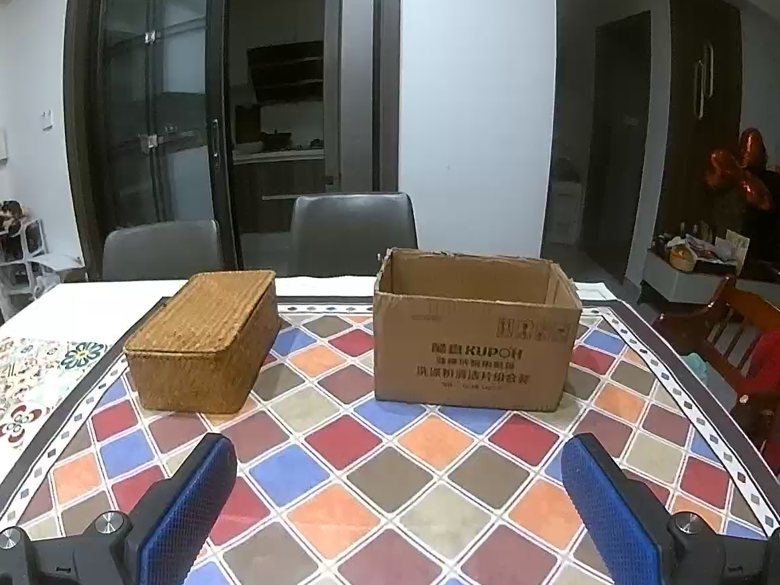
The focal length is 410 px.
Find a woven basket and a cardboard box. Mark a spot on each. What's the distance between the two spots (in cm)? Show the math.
Woven basket: at (206, 340), depth ~ 46.4 cm
Cardboard box: at (474, 327), depth ~ 44.5 cm
Gap across the image ~ 31.7 cm
Depth gap = 46.4 - 44.5 = 1.9 cm
Total distance = sqrt(gap across the image**2 + depth gap**2) = sqrt(31.7**2 + 1.9**2) = 31.8 cm
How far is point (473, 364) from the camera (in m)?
0.470
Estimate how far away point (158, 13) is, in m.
1.206
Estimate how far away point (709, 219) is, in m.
2.207
